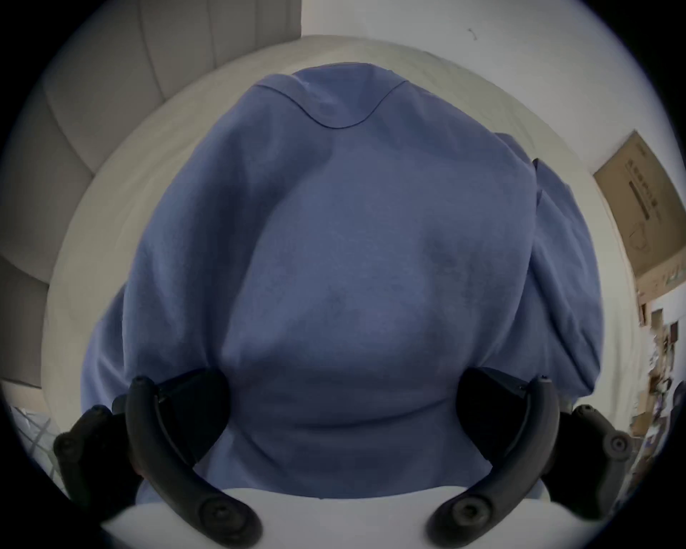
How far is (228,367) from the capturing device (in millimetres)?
73

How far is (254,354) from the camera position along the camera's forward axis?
72mm

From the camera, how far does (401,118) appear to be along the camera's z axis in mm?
97

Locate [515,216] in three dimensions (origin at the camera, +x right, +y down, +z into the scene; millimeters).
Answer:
(100, -35, 87)

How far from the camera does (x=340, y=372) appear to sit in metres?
0.075

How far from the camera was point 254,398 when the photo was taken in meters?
0.071

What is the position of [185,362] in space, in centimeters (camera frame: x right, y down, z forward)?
(-7.0, 3.8, 6.7)

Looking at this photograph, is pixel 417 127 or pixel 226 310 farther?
pixel 417 127

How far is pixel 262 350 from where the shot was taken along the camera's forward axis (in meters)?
0.072

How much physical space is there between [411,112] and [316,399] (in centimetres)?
16.7

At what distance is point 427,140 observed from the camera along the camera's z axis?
9.5 centimetres

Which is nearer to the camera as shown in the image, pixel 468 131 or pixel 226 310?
pixel 226 310

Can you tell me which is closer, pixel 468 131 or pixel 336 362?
pixel 336 362

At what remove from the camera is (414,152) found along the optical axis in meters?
0.093

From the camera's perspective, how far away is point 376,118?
0.316ft

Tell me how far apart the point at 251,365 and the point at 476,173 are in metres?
0.151

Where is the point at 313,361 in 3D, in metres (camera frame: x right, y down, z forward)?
(-0.012, 0.033, 0.074)

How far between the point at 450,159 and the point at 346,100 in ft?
0.240

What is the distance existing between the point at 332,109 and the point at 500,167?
0.113m

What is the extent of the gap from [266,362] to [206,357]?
0.096 ft
